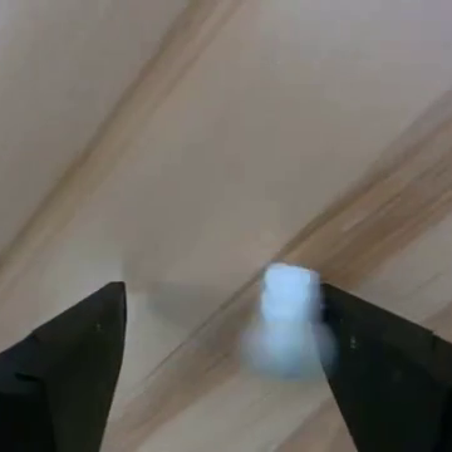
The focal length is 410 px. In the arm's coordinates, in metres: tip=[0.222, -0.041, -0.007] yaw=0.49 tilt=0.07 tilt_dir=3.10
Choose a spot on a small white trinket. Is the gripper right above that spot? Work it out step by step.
Small white trinket: pixel (288, 319)
Where the gripper would land: (220, 293)
Gap right in the picture: about 0.019 m
Gap up in the picture: about -0.008 m
Picture right, in the arm's axes = (cos(yaw), sin(yaw)) = (cos(0.49), sin(0.49)) = (0.882, 0.471)
Picture up, in the arm's axes = (-sin(yaw), cos(yaw)) = (-0.471, 0.882)
Move = gap right * picture right + gap up * picture up = 0.019 * (0.882, 0.471) + (-0.008) * (-0.471, 0.882) = (0.021, 0.002) m
Target = tip + move = (0.222, -0.041) + (0.021, 0.002) = (0.243, -0.039) m
Length of the move = sqrt(0.021^2 + 0.002^2) = 0.021 m
Lined up (within 0.02 m)? 0.021 >= 0.02, so no
